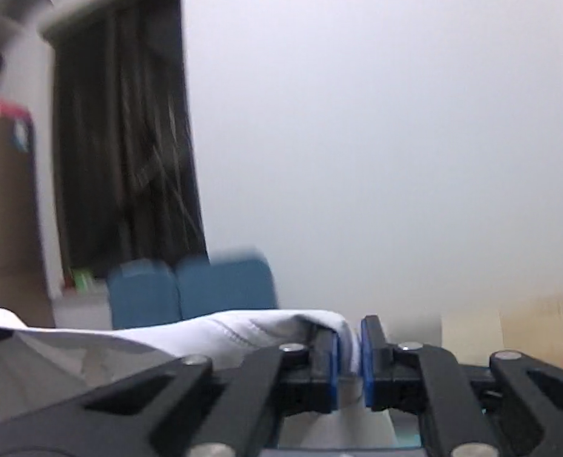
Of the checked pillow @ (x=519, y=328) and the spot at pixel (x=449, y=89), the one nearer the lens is the checked pillow @ (x=519, y=328).
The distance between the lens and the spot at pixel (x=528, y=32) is 129 centimetres.
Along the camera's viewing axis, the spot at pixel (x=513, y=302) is 131 centimetres out.
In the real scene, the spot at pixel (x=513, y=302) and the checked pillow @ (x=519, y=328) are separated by 21 centimetres, point to point.
